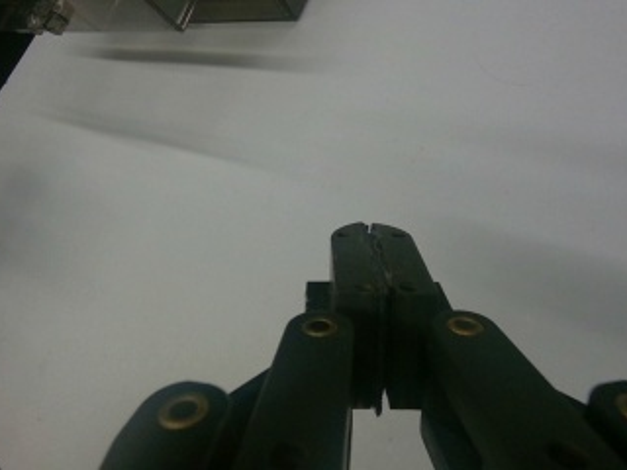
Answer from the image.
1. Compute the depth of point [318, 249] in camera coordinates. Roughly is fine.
approximately 225 mm
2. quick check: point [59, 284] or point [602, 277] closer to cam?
point [602, 277]
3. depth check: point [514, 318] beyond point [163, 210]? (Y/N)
N
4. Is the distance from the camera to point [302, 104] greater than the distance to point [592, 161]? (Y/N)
Y
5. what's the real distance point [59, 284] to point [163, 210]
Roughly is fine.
approximately 102 mm
